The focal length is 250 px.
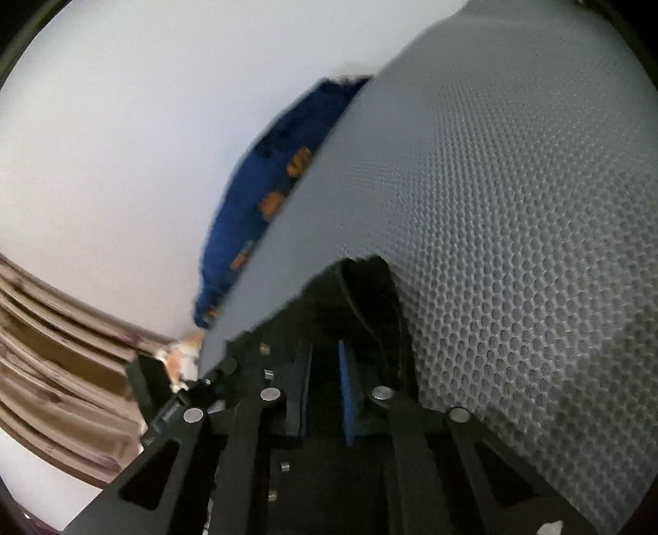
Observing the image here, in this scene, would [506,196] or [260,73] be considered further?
[260,73]

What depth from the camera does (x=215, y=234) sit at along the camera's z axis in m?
0.537

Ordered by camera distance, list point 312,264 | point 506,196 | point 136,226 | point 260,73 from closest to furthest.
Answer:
point 506,196, point 312,264, point 260,73, point 136,226

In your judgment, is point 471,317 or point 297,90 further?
point 297,90

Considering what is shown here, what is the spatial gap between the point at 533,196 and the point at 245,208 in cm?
48.0

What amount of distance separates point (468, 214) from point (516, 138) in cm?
6.2

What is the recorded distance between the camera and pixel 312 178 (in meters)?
0.378

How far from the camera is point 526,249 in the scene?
87mm

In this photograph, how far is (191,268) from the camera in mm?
766

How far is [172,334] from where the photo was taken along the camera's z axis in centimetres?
116.3

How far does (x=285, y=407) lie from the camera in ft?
0.249

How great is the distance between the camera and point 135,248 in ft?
2.214

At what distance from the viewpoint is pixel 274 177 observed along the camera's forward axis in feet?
1.407

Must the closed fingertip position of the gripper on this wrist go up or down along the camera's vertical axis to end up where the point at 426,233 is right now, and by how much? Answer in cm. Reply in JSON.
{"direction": "up", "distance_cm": 6.5}

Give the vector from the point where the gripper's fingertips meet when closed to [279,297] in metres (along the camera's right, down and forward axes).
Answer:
(-0.061, -0.013, 0.190)

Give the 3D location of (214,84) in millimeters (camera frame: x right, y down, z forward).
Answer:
(-220, -380, 350)

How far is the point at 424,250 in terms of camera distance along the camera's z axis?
5.64 inches

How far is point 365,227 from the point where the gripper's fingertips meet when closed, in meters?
0.117

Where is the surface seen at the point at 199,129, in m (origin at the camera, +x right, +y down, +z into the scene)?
(-0.273, -0.320, 0.422)

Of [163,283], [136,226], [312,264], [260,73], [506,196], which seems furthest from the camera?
[163,283]

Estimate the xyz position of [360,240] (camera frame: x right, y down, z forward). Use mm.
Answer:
(28, -32, 208)

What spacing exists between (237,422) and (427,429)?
57mm

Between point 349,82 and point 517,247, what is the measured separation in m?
0.405

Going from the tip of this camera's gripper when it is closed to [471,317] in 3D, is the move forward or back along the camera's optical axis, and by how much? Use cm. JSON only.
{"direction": "back", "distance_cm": 2.6}

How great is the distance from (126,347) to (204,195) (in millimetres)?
1054

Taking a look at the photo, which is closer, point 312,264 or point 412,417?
point 412,417

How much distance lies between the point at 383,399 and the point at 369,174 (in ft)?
0.698
